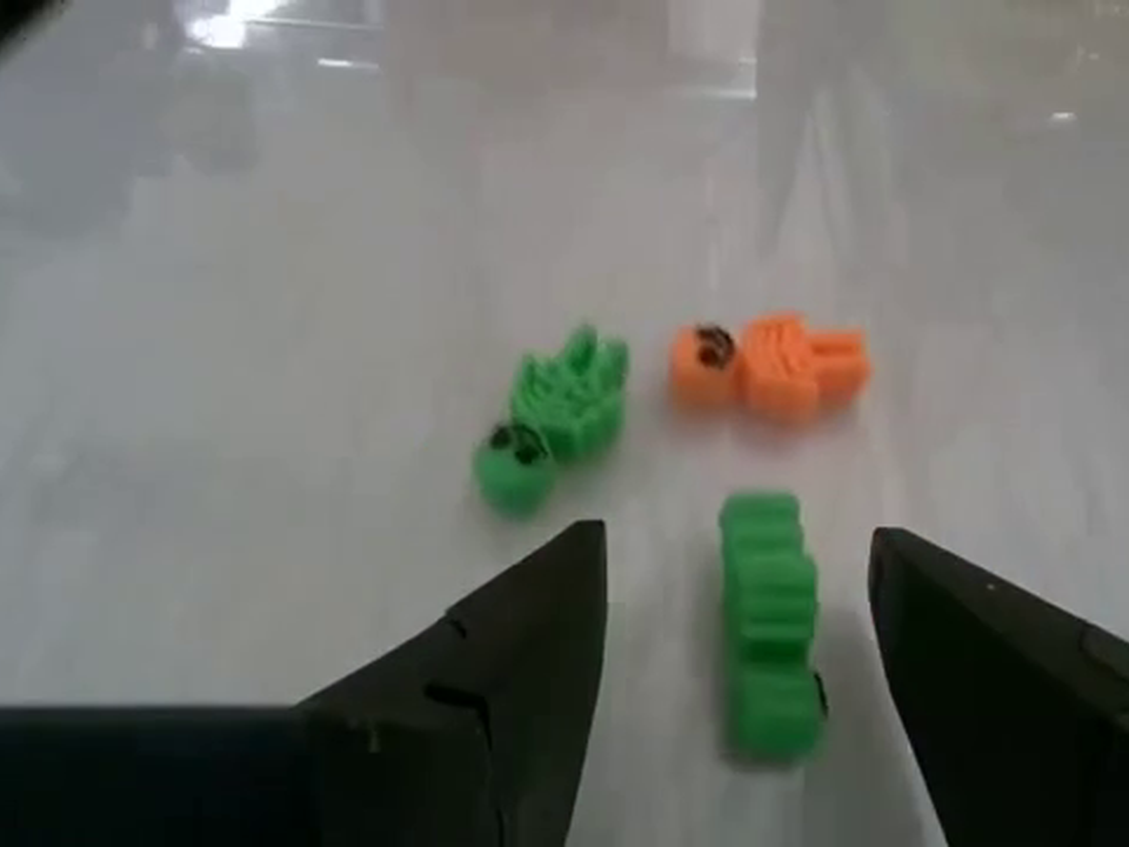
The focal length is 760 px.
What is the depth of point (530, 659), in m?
0.069
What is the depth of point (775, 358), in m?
0.138
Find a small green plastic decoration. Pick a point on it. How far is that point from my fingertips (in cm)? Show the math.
Where the fingertips would meet: pixel (741, 554), depth ~ 10.9 cm
Small green plastic decoration: pixel (775, 695), depth ~ 10.3 cm
Ahead = object depth - fingertip depth = 10.3 - 10.9 = -0.6 cm
Right of the fingertips ~ 0.4 cm
Down from the fingertips ~ 1.8 cm
Total distance = sqrt(ahead**2 + right**2 + down**2) = sqrt((-0.6)**2 + 0.4**2 + 1.8**2) = 1.9 cm
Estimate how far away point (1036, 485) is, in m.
0.137
